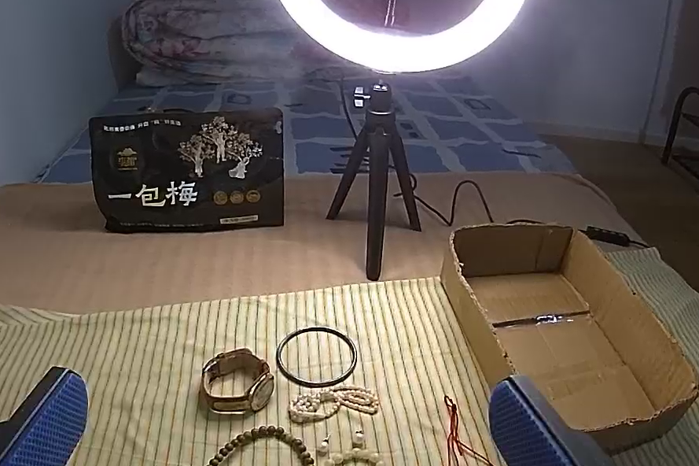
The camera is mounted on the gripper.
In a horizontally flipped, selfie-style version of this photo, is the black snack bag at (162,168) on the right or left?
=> Right
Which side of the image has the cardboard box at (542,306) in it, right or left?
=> Right
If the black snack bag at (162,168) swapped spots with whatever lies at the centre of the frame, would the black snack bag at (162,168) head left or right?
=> Right
